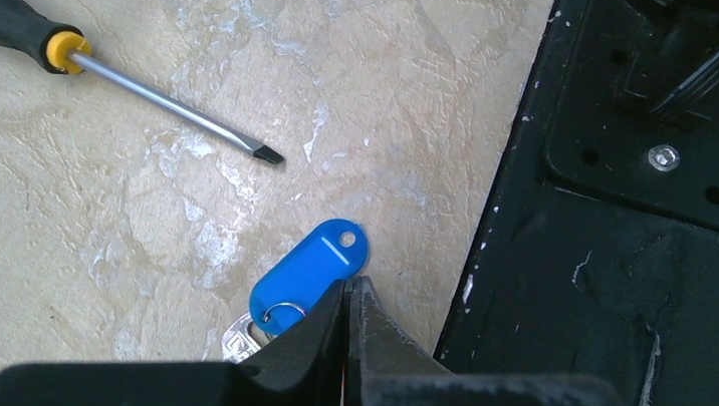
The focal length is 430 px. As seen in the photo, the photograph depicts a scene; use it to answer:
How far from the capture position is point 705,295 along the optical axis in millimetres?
131

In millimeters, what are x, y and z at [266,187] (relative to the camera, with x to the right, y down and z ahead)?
(-35, -6, 166)

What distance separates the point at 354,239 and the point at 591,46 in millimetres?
111

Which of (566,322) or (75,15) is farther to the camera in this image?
(75,15)

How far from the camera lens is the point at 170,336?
156mm

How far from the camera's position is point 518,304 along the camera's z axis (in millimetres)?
141

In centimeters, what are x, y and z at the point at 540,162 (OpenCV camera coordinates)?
(6.4, -1.4, 15.1)

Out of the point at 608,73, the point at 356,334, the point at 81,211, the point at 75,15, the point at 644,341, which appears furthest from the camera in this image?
the point at 75,15

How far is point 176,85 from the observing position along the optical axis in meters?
0.183

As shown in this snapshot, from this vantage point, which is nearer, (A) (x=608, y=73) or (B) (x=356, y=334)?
(B) (x=356, y=334)

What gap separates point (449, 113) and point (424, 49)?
0.099 feet

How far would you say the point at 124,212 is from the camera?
171 mm

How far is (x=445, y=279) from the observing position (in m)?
0.150

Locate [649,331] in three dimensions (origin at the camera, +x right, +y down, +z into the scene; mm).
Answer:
(92, 41, 131)

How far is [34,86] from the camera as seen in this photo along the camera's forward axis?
0.627ft

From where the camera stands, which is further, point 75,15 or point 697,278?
point 75,15

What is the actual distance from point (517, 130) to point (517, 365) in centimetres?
8.3

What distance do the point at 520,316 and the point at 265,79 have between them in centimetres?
13.3

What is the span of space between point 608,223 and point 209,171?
147 millimetres

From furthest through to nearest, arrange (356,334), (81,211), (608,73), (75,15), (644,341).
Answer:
(75,15) > (81,211) > (608,73) > (644,341) > (356,334)

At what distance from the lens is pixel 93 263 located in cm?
16.6

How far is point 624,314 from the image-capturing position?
0.441ft
